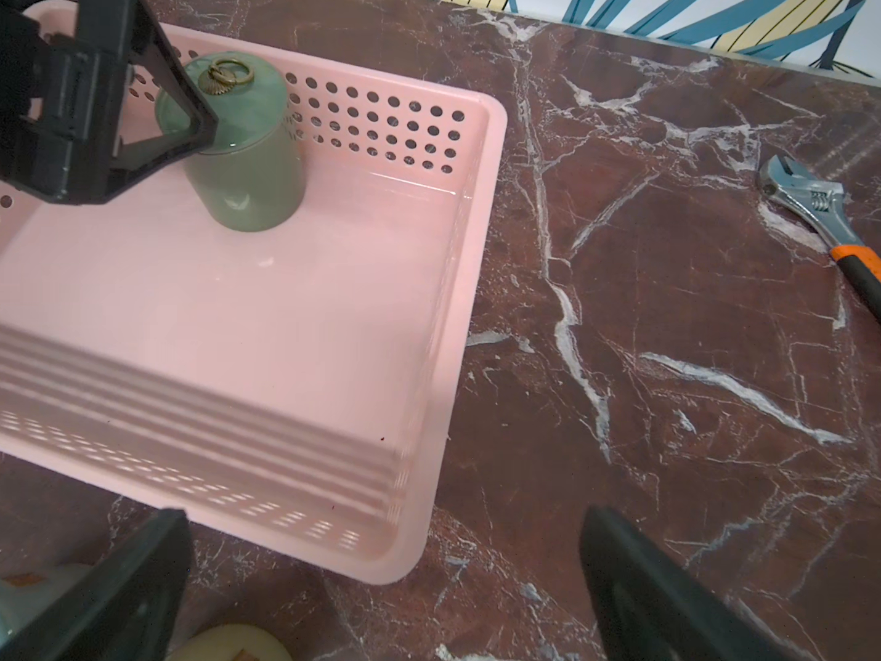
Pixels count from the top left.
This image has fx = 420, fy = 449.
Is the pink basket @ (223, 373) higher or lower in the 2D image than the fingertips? higher
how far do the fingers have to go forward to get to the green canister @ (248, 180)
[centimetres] 20.5 centimetres
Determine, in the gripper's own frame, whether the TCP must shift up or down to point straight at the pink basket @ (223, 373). down
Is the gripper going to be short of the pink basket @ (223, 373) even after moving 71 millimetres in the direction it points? yes
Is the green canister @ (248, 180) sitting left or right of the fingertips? left
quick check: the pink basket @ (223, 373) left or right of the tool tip left
